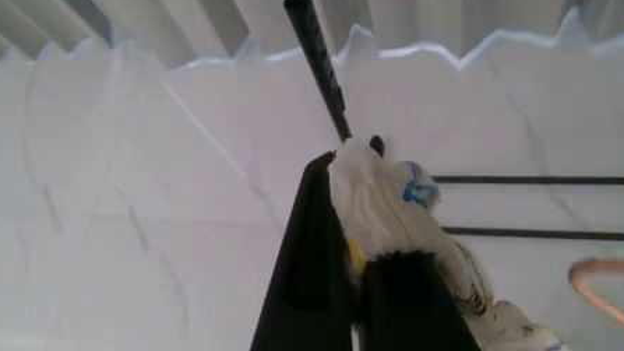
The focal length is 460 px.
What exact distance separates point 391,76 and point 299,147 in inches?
14.25

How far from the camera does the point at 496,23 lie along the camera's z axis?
1.301 m

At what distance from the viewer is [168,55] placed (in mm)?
1548

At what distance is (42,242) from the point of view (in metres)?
1.432

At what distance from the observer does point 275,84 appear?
1.485 m

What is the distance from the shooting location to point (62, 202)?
148.4 cm

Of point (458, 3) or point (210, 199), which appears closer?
point (458, 3)

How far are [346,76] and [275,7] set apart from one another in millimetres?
302

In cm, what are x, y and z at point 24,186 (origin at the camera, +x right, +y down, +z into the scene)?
(-101.0, 4.0, 155.1)

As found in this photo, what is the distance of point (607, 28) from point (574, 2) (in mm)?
123

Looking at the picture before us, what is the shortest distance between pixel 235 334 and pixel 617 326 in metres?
0.883

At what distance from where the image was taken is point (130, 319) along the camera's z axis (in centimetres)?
124.8

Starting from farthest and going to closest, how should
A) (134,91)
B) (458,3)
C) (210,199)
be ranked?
(134,91) > (210,199) > (458,3)

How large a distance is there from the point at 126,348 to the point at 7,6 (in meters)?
1.312

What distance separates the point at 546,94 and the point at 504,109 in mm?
119

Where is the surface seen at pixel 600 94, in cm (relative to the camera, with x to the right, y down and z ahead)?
(77.7, -21.7, 122.3)

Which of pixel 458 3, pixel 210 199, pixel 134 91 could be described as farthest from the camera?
pixel 134 91

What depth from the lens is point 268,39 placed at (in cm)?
145.6

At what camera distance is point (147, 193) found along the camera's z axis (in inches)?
55.93

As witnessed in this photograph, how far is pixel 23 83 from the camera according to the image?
1.768 metres

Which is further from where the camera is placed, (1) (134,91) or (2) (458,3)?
(1) (134,91)

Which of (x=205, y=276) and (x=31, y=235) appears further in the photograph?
(x=31, y=235)

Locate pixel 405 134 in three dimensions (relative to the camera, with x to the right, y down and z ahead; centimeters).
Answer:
(26.9, -11.5, 130.8)
